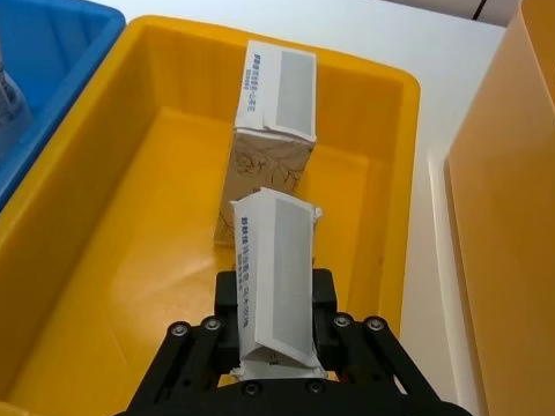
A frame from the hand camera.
(1) What's the camera depth reading for the spot at (93, 180), in centimeters? A rough figure will do. Answer in JSON.
Solution: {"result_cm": 25}
(2) the spot at (359, 32) or the beige carton seen at (276, 268) nearer to camera
Answer in JSON.
Solution: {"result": "beige carton seen at (276, 268)"}
(3) I want to know how far the spot at (517, 134) is from the camera. (Unit: centimeters) A rough figure will do. Answer in JSON.
Solution: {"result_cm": 23}
(4) How far does the camera sit from the spot at (400, 299), in centimeters? A rough figure will do. Answer in JSON.
Solution: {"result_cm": 20}
(5) Which one's nearer, the spot at (248, 223) or the spot at (361, 103)? Answer in JSON.
Solution: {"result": "spot at (248, 223)"}
(6) what depth is the spot at (176, 36) at
(Unit: centimeters) A rough figure will do. Answer in JSON.
Solution: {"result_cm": 27}
(7) Judging from the image, how far is the spot at (359, 32) from the beige carton seen at (276, 268), in centimeters? A rough figure will do. Answer in JSON.
Solution: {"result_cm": 31}
